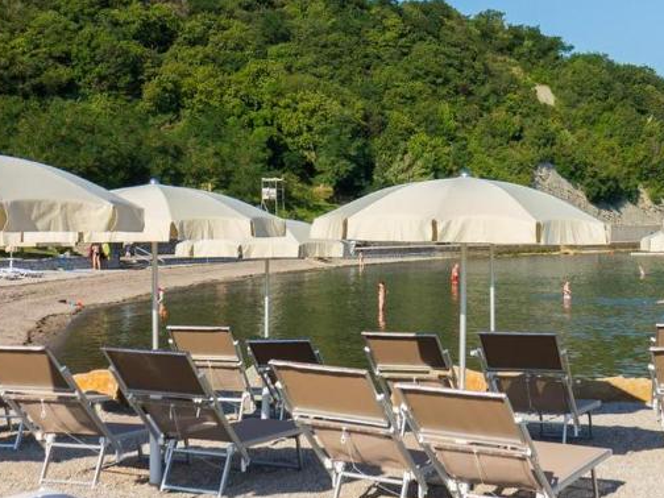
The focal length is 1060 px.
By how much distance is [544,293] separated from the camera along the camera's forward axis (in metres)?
35.9

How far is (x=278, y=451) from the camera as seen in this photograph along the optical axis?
25.8 feet

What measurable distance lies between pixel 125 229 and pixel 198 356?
12.2ft

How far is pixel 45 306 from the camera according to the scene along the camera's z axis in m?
29.7

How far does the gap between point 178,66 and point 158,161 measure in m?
22.6

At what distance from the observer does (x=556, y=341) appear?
7.63m

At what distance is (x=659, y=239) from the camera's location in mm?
13036

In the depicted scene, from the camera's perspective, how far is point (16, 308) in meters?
28.6

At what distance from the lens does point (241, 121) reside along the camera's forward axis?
71774 millimetres

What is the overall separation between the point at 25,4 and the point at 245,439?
78619 millimetres

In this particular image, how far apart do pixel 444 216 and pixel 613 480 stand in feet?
6.68

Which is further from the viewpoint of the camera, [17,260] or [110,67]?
[110,67]

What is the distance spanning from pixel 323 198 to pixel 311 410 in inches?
2620

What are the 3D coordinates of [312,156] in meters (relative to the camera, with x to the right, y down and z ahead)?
(-1.29, -6.43, 73.58)

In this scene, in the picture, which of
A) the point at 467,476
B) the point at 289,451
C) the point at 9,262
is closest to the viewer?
the point at 467,476

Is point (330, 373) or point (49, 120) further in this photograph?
point (49, 120)

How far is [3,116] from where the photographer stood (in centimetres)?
5615

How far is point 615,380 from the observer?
1147 cm

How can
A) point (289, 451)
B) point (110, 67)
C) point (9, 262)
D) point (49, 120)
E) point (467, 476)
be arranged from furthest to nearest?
point (110, 67)
point (49, 120)
point (9, 262)
point (289, 451)
point (467, 476)

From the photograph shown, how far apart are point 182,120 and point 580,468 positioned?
2640 inches

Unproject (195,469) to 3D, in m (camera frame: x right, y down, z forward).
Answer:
(-0.91, 1.49, 7.41)

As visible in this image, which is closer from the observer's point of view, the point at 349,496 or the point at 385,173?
the point at 349,496

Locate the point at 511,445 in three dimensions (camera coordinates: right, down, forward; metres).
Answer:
(0.89, 0.98, 5.25)
